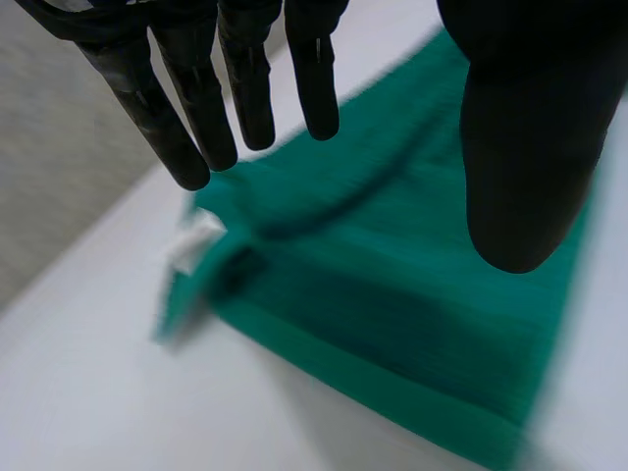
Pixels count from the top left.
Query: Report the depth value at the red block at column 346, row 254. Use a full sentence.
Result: I'd need a view that shows the red block, and this one doesn't.
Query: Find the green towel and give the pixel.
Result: column 392, row 294
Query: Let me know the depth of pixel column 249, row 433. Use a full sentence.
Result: From the look of it, pixel column 249, row 433 is 21.5 centimeters from the camera.
